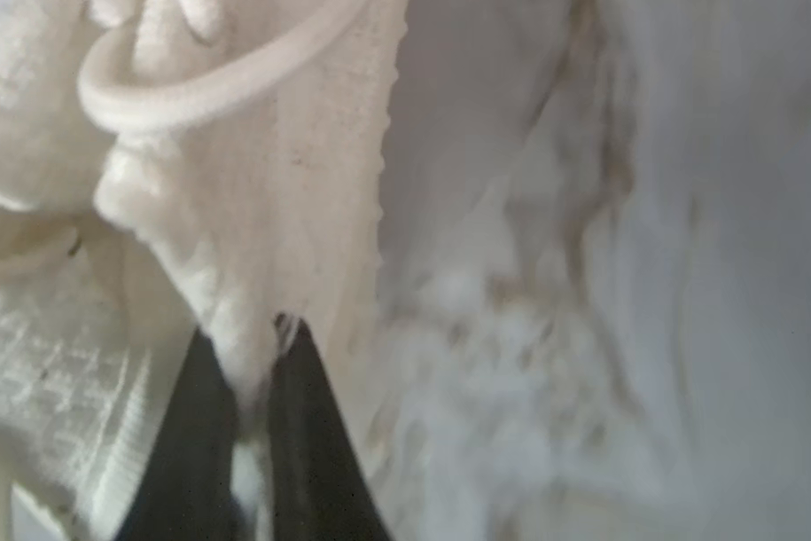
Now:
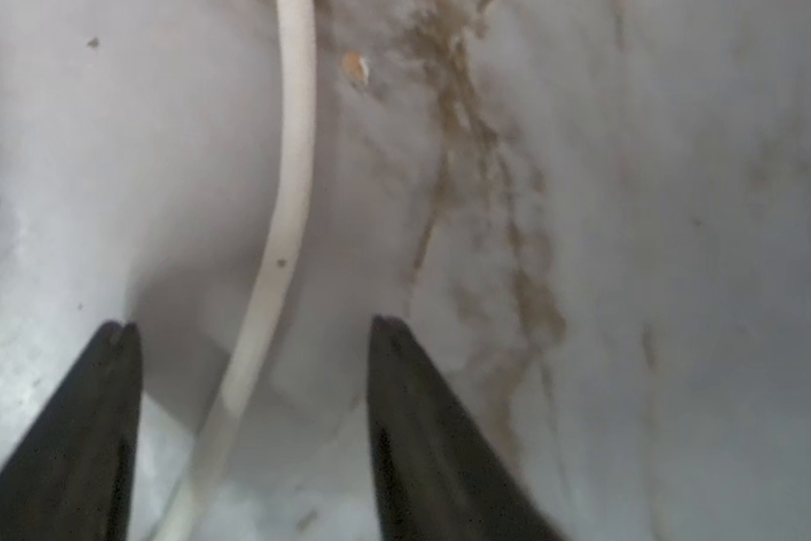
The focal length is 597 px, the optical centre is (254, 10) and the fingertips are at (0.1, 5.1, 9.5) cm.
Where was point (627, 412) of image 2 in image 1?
[667, 256]
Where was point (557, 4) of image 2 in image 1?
out of view
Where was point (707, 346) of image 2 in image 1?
[737, 222]
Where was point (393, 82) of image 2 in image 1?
out of view
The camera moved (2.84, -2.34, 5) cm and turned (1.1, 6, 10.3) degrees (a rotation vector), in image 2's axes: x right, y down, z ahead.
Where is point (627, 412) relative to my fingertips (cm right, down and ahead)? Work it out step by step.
In image 1: (667, 256)
Lens distortion: small
Without the rotation = (667, 256) rotated by (-1.1, -6, -10.3) degrees = (618, 185)
Shift in y = 185 - 412 = -227 px
Pixels from centre = 185 - 10 = 175 px
Depth = (focal length * move down - pixels from centre * move ahead) / shift = (597 * (-2.34) - 175 * 5) / (-227) = (-1396.98 - 875) / (-227) = -2271.98 / (-227) = 10.0 cm
Right of the camera ≈ 6.3 cm
Down from the camera ≈ 6.3 cm
From the fingertips = (right, down, depth) - fingertips = (6.3, 6.3, 10.0) - (0.1, 5.1, 9.5) = (6.2, 1.2, 0.5) cm
Between the fingers? no
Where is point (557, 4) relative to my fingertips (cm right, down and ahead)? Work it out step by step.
In image 1: out of view, so can't triangulate
Estimated depth ≈ 9.6 cm
Right of the camera = (x - centre x) * depth / focal length = (557 - 254) * 9.6 / 597 = 4.9 cm
Down from the camera = (y - centre y) * depth / focal length = (4 - 10) * 9.6 / 597 = -0.1 cm
From the fingertips = (right, down, depth) - fingertips = (4.9, -0.1, 9.6) - (0.1, 5.1, 9.5) = (4.8, -5.2, 0.1) cm
Between the fingers? no
